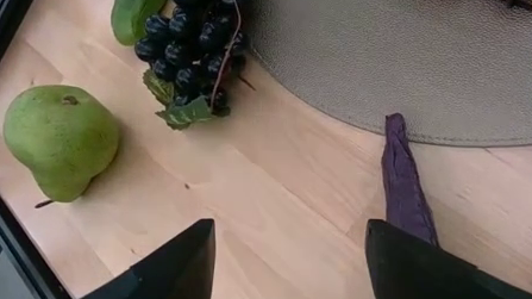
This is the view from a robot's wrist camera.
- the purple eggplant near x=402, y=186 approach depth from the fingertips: 9.1 cm
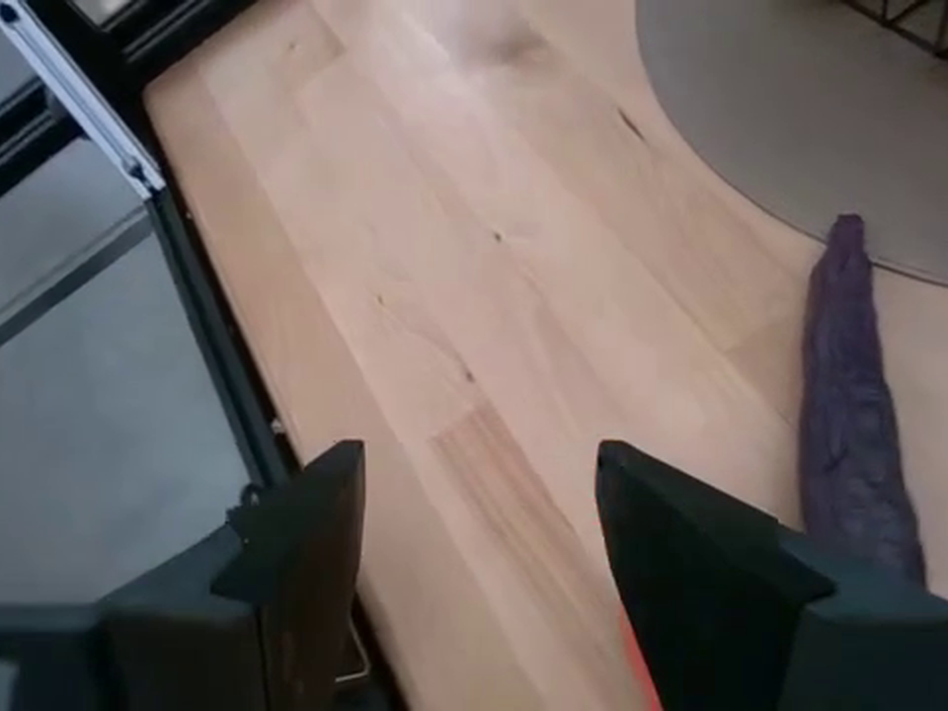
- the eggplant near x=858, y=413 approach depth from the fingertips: 10.3 cm
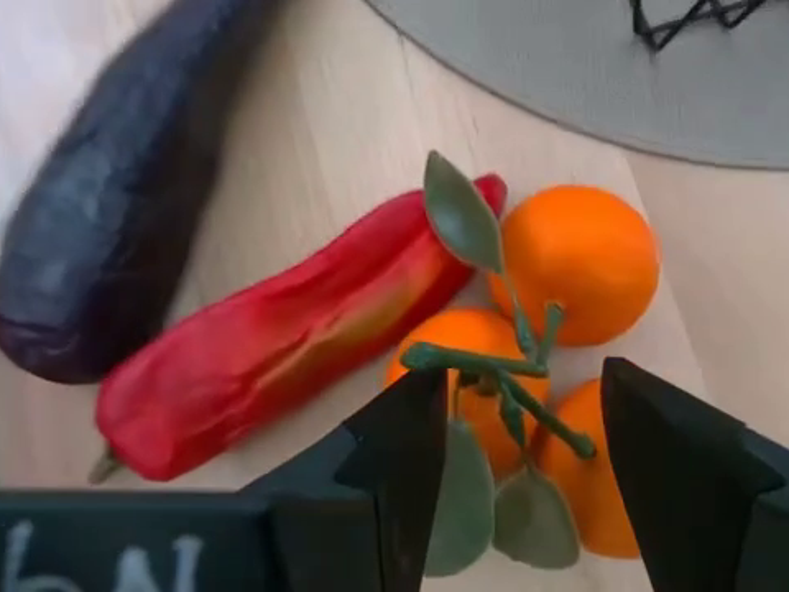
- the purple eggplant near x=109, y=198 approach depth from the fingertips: 3.7 cm
